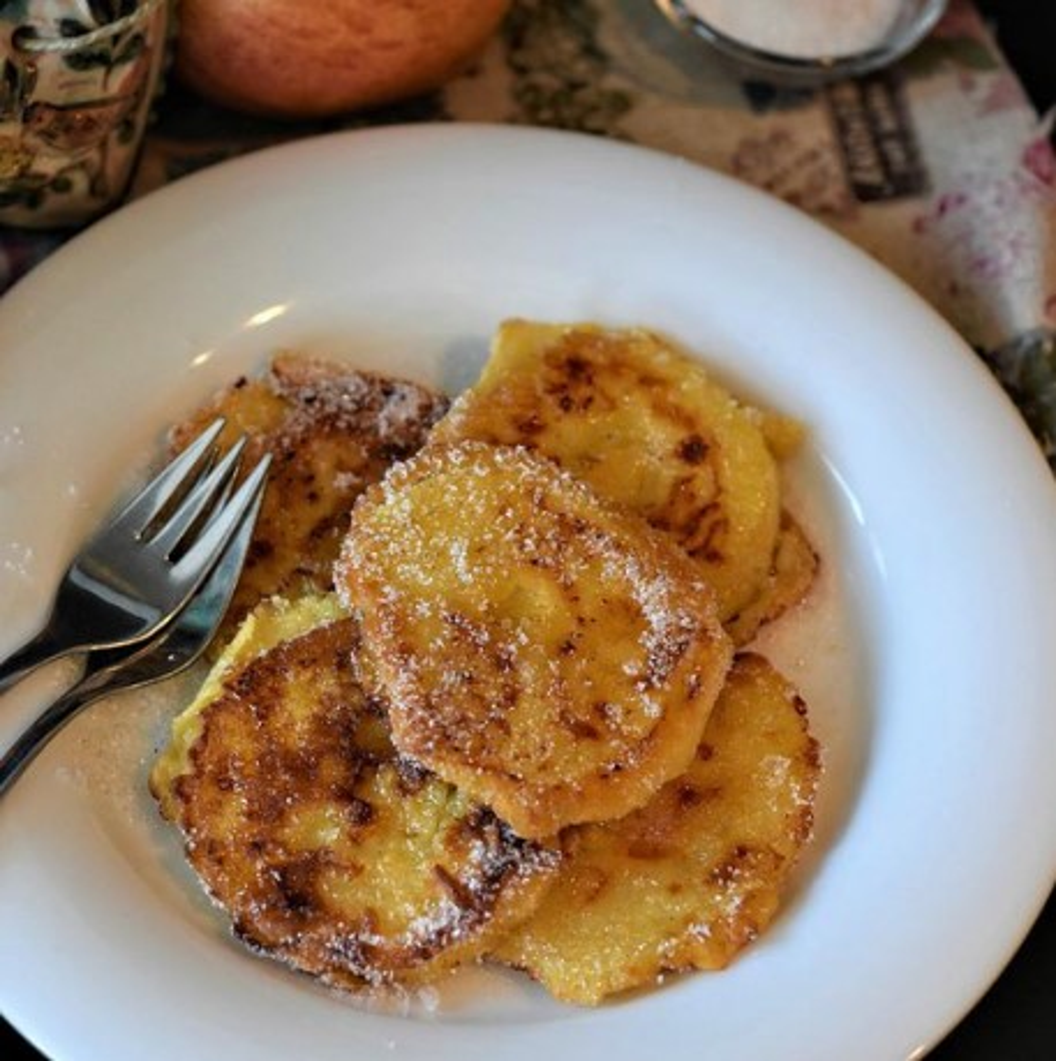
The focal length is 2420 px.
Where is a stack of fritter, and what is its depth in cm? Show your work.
Position in the image: (504, 673)
Edge pixels: (370, 983), (648, 336)
Size in pixels = √((648 - 370)² + (983 - 336)²) = 704 px
Actual size ≈ 13.7 cm
Distance from the camera = focal length × actual size / size in pixels = 2420 × 13.7 / 704 = 47.1 cm
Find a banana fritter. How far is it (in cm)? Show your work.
Position in the image: (340, 824)
Edge pixels: (206, 694), (474, 958)
Size in pixels = √((474 - 206)² + (958 - 694)²) = 376 px
Actual size ≈ 7.2 cm
Distance from the camera = focal length × actual size / size in pixels = 2420 × 7.2 / 376 = 46.3 cm
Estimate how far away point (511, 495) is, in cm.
48.2
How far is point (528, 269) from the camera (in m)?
0.552
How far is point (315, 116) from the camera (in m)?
0.583
